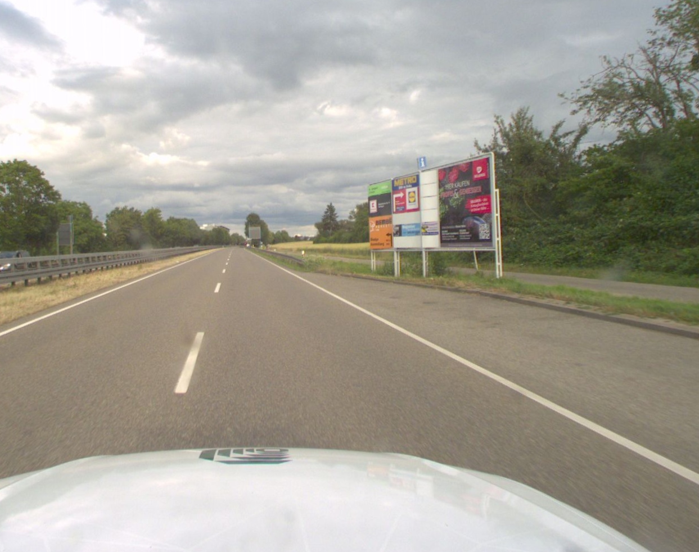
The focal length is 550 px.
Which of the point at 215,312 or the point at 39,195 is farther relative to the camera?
the point at 39,195

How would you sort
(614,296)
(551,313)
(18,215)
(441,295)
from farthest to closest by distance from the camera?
(18,215) > (441,295) > (614,296) > (551,313)

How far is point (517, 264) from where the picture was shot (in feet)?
84.2

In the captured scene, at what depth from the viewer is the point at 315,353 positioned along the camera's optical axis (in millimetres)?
7741

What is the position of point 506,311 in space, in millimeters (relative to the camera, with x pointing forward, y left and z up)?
(12402, -3126, -693)

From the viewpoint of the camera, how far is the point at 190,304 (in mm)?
13532

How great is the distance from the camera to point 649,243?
2113 cm

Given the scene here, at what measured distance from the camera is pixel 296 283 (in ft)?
68.5

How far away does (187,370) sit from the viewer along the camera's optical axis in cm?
654

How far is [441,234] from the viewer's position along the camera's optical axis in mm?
19981

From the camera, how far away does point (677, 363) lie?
7415mm

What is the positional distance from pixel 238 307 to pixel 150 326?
3.37 meters

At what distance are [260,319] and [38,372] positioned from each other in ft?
17.8

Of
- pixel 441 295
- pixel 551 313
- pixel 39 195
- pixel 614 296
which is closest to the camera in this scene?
pixel 551 313

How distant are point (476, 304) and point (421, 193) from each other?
7.85 meters

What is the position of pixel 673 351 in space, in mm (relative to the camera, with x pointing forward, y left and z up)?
(8084, -3997, -919)

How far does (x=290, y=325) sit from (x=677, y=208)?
15.4 m

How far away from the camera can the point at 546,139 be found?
28.9m

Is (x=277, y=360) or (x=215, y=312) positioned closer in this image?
(x=277, y=360)

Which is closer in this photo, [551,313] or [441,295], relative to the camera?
[551,313]

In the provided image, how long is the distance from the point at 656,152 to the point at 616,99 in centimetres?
308

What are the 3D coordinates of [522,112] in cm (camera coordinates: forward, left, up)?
(3029, -861, 845)

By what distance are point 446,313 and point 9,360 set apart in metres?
8.49
